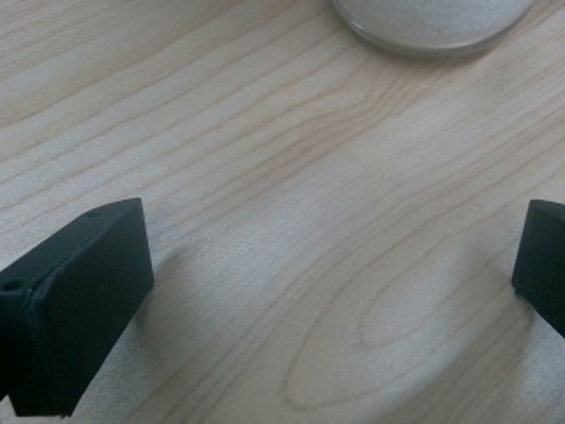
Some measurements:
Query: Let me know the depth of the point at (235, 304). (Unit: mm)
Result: 130
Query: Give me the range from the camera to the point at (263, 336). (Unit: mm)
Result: 126
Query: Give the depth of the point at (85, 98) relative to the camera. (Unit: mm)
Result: 155
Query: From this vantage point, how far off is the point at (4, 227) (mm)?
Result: 141
